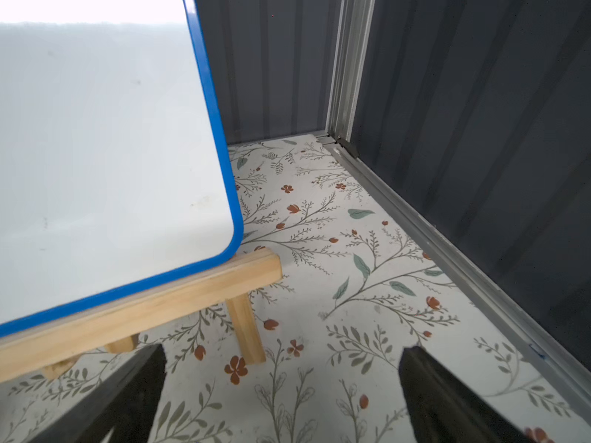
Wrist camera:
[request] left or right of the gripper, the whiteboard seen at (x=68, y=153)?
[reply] left
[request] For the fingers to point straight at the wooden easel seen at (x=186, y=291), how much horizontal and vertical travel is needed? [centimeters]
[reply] 5.0 cm to the left, then 0.0 cm up
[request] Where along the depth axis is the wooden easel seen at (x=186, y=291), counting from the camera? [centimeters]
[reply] approximately 12.5 cm
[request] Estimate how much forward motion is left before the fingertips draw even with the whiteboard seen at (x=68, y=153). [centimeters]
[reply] approximately 4.4 cm
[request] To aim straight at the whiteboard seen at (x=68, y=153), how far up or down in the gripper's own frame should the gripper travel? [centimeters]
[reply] 6.3 cm up
